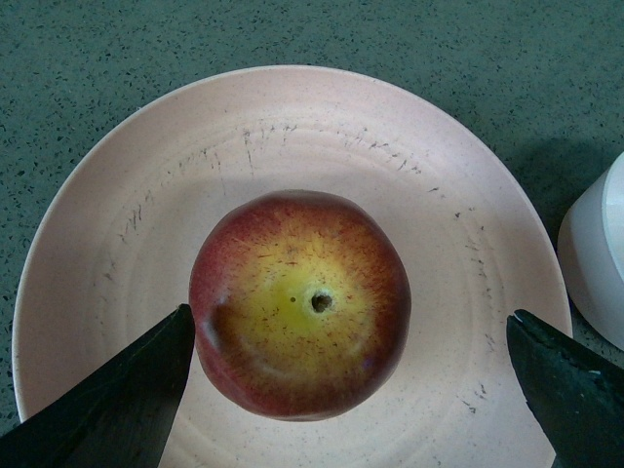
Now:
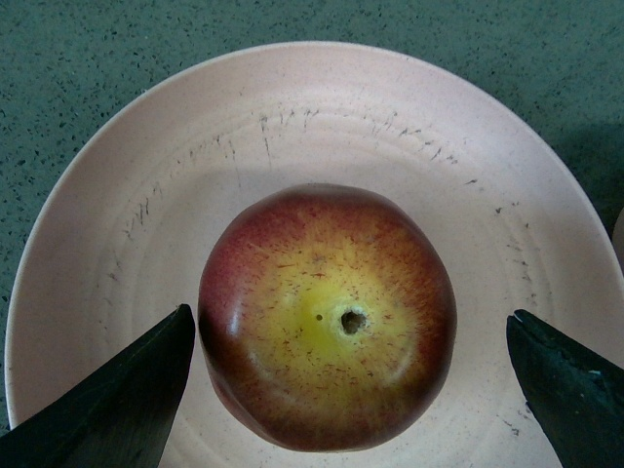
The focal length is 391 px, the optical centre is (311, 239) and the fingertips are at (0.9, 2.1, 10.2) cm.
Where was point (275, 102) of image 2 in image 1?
[257, 119]
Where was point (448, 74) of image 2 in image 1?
[410, 95]
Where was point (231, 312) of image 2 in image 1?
[219, 295]
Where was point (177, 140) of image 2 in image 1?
[168, 153]
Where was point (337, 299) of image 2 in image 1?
[308, 284]
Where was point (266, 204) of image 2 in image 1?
[248, 206]
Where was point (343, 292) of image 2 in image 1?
[313, 278]
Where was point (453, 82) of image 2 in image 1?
[415, 102]
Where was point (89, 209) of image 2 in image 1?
[86, 215]
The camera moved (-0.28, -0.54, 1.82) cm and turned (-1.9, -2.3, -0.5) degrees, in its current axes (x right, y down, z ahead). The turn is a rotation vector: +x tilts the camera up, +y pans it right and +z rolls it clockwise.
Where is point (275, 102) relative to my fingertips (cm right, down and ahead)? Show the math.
Match in image 1: (257, 119)
Lens distortion: small
Corrected for the turn = (257, 119) rotated by (1.9, 2.3, 0.5) degrees = (274, 105)
Parallax in y = 105 - 102 = 3 px, too small to triangulate
Estimated depth: about 18.2 cm
Right of the camera = (x - centre x) * depth / focal length = (275 - 311) * 18.2 / 391 = -1.7 cm
Down from the camera = (y - centre y) * depth / focal length = (102 - 239) * 18.2 / 391 = -6.4 cm
Offset = (right, down, depth) - fingertips = (-1.7, -6.4, 18.2) - (0.9, 2.1, 10.2) = (-2.6, -8.5, 8.0) cm
Between the fingers? no
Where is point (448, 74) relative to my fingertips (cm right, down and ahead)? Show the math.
Match in image 1: (410, 95)
Lens distortion: small
Corrected for the turn = (410, 95) rotated by (1.9, 2.3, 0.5) degrees = (430, 79)
Parallax in x = 430 - 448 = -18 px
Pixels from centre = 430 - 311 = 119 px
Depth = (focal length * move right - pixels from centre * move ahead) / parallax = (391 * (-0.28) - 119 * 1.82) / (-18) = (-109.48 - 216.58) / (-18) = -326.06 / (-18) = 18.1 cm
Right of the camera = (x - centre x) * depth / focal length = (448 - 311) * 18.1 / 391 = 6.3 cm
Down from the camera = (y - centre y) * depth / focal length = (74 - 239) * 18.1 / 391 = -7.6 cm
Offset = (right, down, depth) - fingertips = (6.3, -7.6, 18.1) - (0.9, 2.1, 10.2) = (5.4, -9.7, 7.9) cm
Between the fingers? no
